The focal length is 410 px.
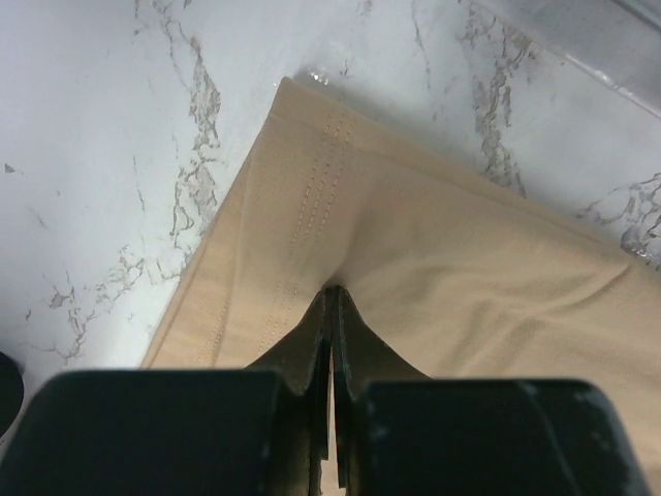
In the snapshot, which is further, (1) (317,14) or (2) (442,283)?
(2) (442,283)

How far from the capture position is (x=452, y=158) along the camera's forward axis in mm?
131

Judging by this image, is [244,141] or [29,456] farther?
[244,141]

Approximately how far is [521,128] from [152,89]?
12.1cm

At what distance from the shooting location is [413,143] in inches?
5.06

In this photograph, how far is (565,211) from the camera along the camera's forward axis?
0.434ft

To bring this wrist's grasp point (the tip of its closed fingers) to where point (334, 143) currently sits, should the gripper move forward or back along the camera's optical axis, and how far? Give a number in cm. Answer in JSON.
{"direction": "back", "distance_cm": 1.8}

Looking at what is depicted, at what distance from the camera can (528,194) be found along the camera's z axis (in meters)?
0.13

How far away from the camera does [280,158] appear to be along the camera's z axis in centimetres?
13.7

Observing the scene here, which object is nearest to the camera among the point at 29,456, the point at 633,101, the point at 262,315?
the point at 29,456

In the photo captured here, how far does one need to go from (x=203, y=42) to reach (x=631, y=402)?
0.20 m

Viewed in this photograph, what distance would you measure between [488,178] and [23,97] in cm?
16.7

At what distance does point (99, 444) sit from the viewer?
3.0 centimetres

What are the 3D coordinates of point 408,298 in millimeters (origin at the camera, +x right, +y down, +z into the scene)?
(26, 18, 148)

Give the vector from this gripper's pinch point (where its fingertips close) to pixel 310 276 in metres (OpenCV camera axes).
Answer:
(-0.008, -0.009, 0.000)

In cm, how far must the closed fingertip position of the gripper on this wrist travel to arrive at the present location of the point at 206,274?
5.3

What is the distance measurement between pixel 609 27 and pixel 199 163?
12.7 cm

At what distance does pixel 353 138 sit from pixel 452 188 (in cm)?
3.6

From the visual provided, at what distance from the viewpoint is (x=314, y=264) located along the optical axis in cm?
14.7

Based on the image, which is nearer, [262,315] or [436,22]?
[436,22]

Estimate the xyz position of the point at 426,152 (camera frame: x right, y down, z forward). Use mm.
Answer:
(28, -31, 129)

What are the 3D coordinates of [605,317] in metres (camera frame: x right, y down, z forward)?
(0.094, 0.024, 0.139)

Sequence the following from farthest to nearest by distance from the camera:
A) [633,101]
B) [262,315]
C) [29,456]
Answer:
[262,315], [633,101], [29,456]

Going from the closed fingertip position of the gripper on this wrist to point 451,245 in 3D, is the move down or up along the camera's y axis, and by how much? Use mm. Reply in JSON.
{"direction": "up", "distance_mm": 20}

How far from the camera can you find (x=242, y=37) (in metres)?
0.13

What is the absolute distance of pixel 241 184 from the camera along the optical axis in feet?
0.48
